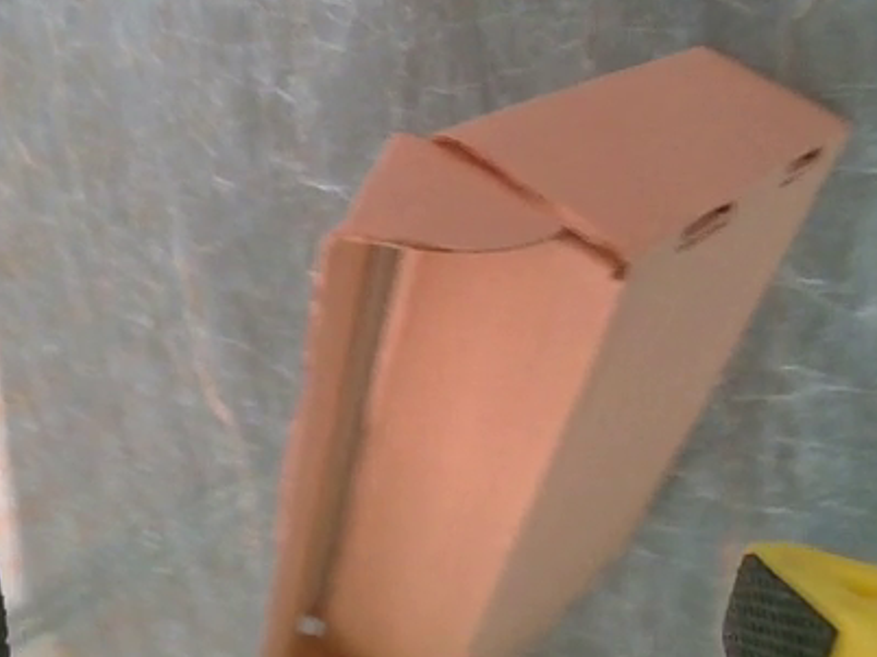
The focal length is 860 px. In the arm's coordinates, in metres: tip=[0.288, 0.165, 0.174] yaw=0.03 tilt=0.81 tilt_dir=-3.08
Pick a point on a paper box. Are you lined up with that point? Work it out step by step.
Paper box: pixel (542, 280)
Spot straight below the gripper: (872, 191)
Error right in the picture ≈ -0.021 m
Error up in the picture ≈ 0.006 m, after correcting for the viewing angle (in raw pixels, the point is below the landing spot)
Picture right, in the arm's axes = (cos(yaw), sin(yaw)) = (cos(0.03), sin(0.03)) = (1.000, 0.030)
Picture up, in the arm's axes = (-sin(yaw), cos(yaw)) = (-0.030, 1.000)
Move = error right · picture right + error up · picture up = -0.021 · (1.000, 0.030) + 0.006 · (-0.030, 1.000) = (-0.021, 0.005) m
Target = tip + move = (0.288, 0.165) + (-0.021, 0.005) = (0.267, 0.170) m
Distance to move = √((-0.021)² + 0.005²) = 0.022 m
Lined up (within 0.02 m)? 0.022 ≥ 0.02, so no
